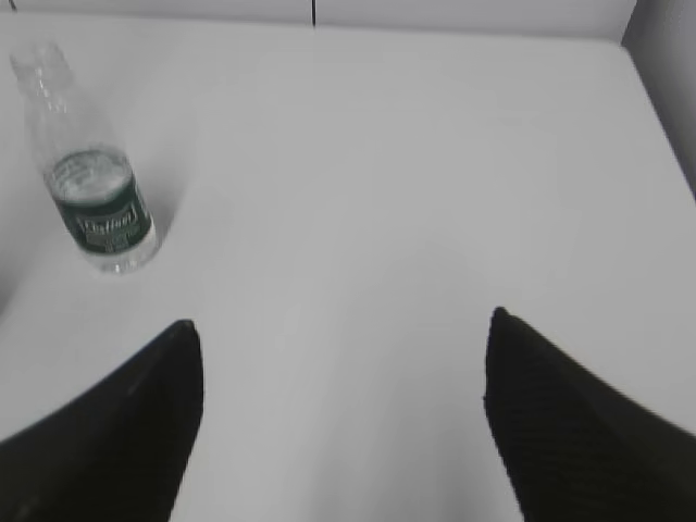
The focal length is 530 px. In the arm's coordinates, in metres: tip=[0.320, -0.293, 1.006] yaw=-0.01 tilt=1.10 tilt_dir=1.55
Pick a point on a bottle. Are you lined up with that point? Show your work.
Bottle: pixel (96, 196)
Where the gripper would land if it went straight down: below the image
Gap right in the image ≈ -0.167 m
Gap up in the image ≈ 0.211 m
Image right, in the arm's axes = (cos(yaw), sin(yaw)) = (cos(-0.01), sin(-0.01)) = (1.000, -0.010)
Image up, in the arm's axes = (-sin(yaw), cos(yaw)) = (0.010, 1.000)
Move = gap right * image right + gap up * image up = -0.167 * (1.000, -0.010) + 0.211 * (0.010, 1.000) = (-0.165, 0.213) m
New position = tip + move = (0.320, -0.293) + (-0.165, 0.213) = (0.155, -0.080) m
Length of the move = sqrt((-0.165)^2 + 0.213^2) = 0.269 m
Lined up (within 0.02 m)? 0.269 >= 0.02, so no
